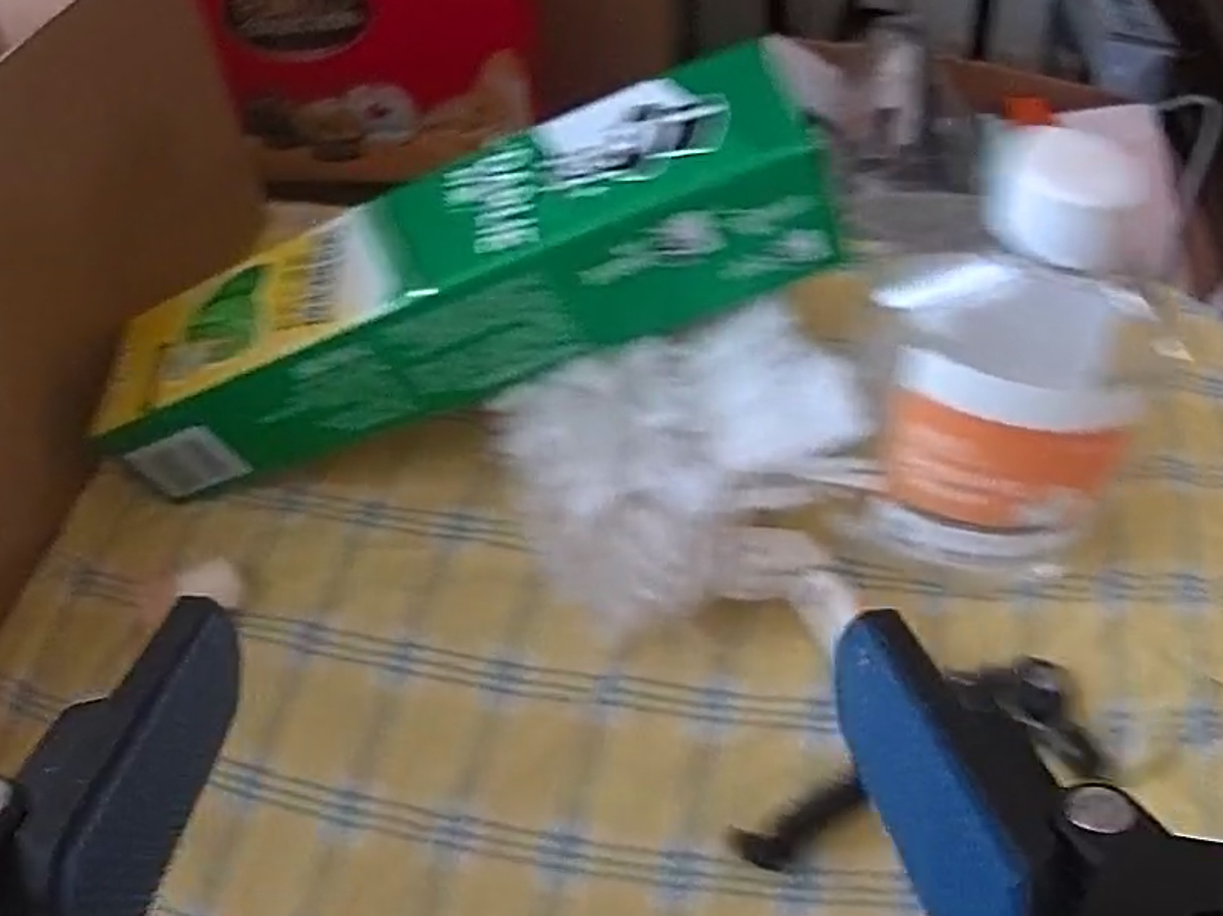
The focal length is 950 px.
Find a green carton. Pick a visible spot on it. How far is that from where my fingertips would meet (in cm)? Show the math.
Where the fingertips would meet: pixel (543, 619), depth ≈ 12.9 cm
Green carton: pixel (667, 201), depth ≈ 22.7 cm
Ahead = object depth - fingertip depth = 22.7 - 12.9 = 9.8 cm
Right of the fingertips ≈ 3.1 cm
Down from the fingertips ≈ -7.5 cm
Total distance = √(ahead² + right² + down²) = √(9.8² + 3.1² + (-7.5)²) = 12.7 cm
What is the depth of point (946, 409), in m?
0.202
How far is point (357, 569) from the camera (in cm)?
28.0
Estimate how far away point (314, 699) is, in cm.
24.9
